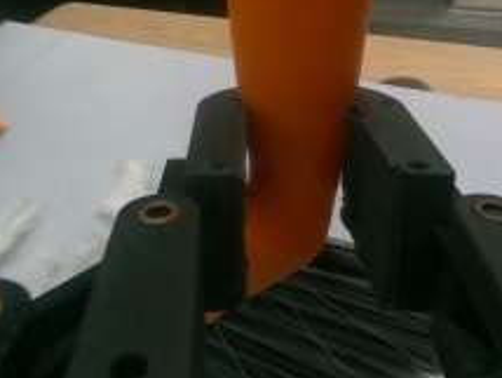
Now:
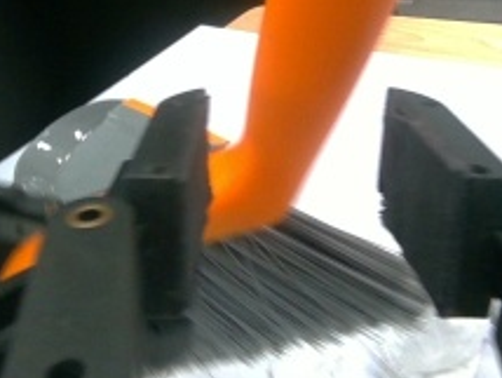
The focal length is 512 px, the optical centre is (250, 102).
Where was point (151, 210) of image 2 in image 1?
on the gripper
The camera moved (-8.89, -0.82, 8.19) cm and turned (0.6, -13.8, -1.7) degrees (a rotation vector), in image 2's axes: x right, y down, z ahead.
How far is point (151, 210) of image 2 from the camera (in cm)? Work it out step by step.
Match in image 1: it moves with the camera, so can't triangulate
Estimated depth ≈ 7.4 cm
